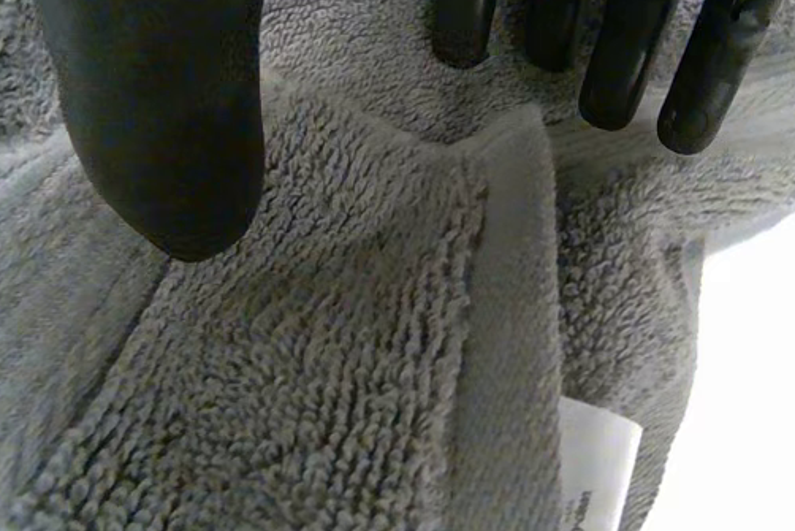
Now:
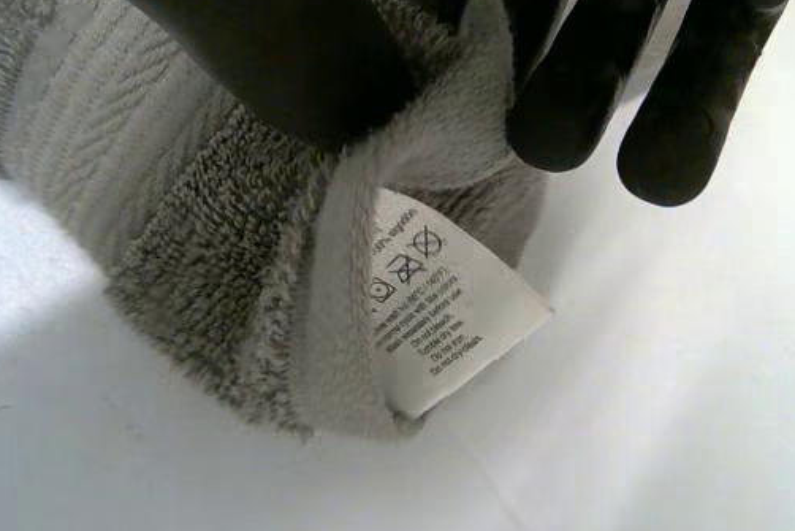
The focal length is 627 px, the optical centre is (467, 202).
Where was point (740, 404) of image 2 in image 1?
out of view
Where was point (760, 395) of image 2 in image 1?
out of view
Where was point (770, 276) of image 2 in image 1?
out of view
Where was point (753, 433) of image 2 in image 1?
out of view
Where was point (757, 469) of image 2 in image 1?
out of view
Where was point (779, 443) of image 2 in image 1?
out of view
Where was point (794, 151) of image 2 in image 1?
out of view
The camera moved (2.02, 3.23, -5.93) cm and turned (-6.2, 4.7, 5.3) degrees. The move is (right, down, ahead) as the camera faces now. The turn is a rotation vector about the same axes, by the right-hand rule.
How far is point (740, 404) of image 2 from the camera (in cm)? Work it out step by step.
Same point in image 1: out of view, so can't triangulate
Depth: about 29.1 cm
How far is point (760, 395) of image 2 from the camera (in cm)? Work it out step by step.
Same point in image 1: out of view, so can't triangulate
Depth: about 29.7 cm
